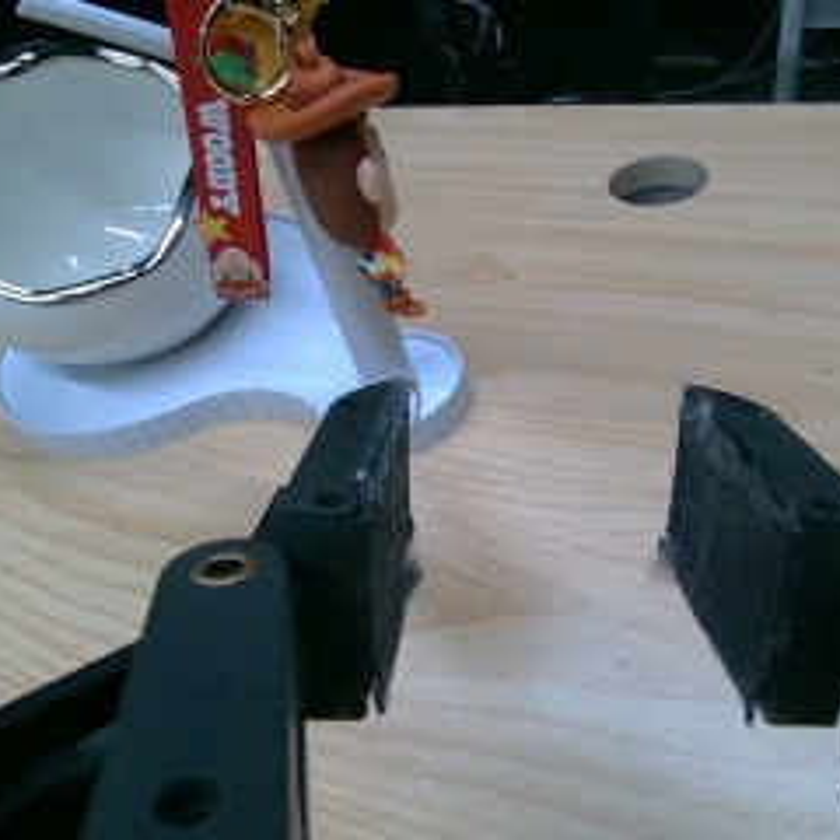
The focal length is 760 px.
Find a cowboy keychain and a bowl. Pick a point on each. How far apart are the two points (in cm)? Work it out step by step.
Cowboy keychain: pixel (309, 96), depth ≈ 18.0 cm
Bowl: pixel (54, 201), depth ≈ 34.7 cm
Gap in the image plane ≈ 15.7 cm
Depth gap = 34.7 − 18.0 = 16.7 cm
Distance = √(gap in the image plane² + depth gap²) = √(15.7² + 16.7²) = 22.9 cm
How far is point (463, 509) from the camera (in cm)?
25.9
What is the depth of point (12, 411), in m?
0.331
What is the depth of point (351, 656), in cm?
7.8
